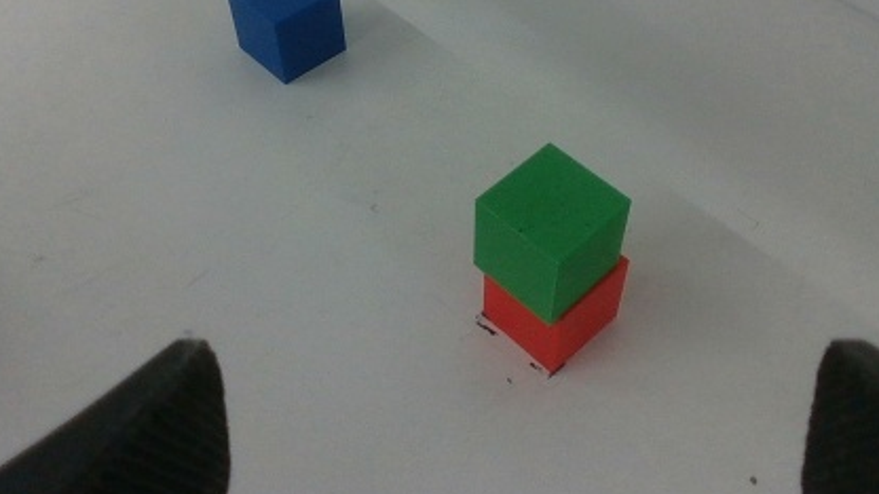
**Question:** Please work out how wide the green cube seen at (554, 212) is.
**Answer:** About 6.6 cm, judging by the image.

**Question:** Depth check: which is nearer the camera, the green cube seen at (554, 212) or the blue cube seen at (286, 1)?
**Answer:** The green cube is closer.

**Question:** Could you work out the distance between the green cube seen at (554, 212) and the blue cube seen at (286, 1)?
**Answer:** Roughly 25.2 cm.

